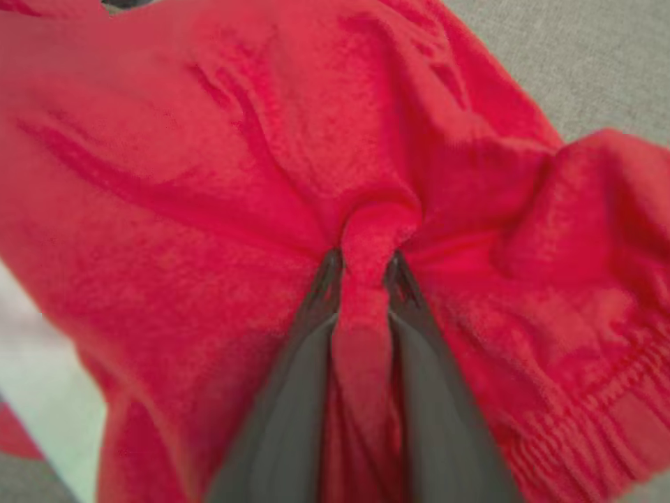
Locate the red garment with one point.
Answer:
(187, 175)

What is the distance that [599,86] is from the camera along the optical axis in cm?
11.1

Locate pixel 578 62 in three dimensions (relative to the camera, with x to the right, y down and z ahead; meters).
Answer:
(0.088, -0.068, 0.114)

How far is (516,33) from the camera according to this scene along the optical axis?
0.394ft

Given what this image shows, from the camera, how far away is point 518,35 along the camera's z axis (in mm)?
120

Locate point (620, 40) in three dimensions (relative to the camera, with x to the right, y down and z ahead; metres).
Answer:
(0.109, -0.081, 0.117)

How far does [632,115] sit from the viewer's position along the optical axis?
0.351 ft

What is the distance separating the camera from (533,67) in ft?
0.380

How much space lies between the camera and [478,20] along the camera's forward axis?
0.403 ft

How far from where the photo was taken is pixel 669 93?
10.9 cm

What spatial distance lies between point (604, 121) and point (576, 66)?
0.025m

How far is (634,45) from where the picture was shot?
116mm
